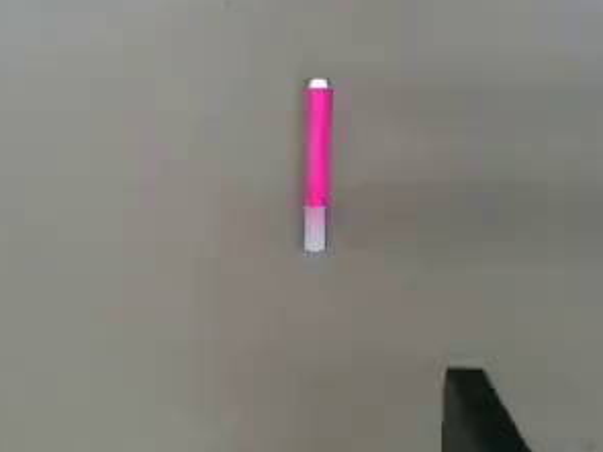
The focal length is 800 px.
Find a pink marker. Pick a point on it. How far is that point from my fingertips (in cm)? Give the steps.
Where the fingertips would meet: pixel (215, 379), depth ≈ 15.6 cm
Pink marker: pixel (319, 91), depth ≈ 59.9 cm
Forward = object depth - fingertip depth = 59.9 - 15.6 = 44.3 cm
Right of the fingertips ≈ 5.5 cm
Down from the fingertips ≈ -7.4 cm
Straight-line distance = √(forward² + right² + down²) = √(44.3² + 5.5² + (-7.4)²) = 45.2 cm
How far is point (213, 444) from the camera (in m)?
0.642
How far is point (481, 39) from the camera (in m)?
0.600
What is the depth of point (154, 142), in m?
0.608
